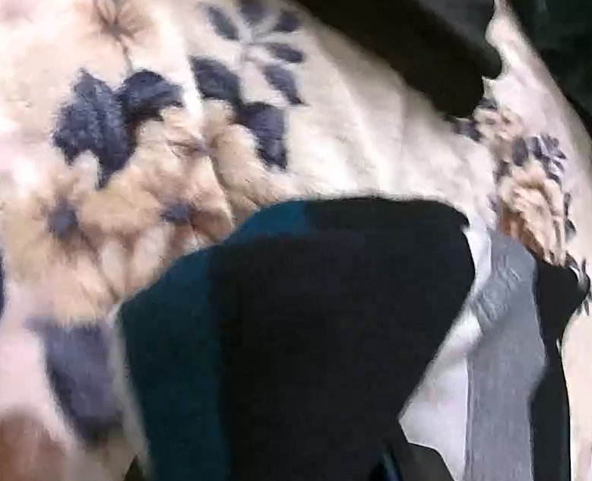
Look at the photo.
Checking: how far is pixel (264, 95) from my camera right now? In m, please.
0.227 meters
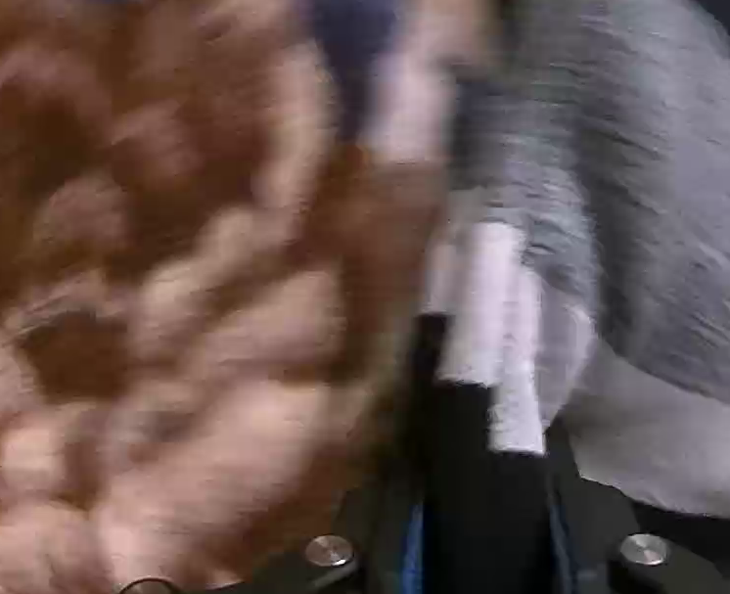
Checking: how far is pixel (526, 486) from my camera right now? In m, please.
0.099 meters
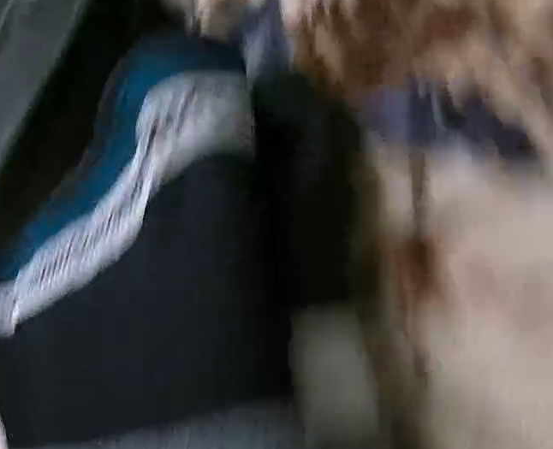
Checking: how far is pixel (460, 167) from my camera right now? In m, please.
0.137 meters
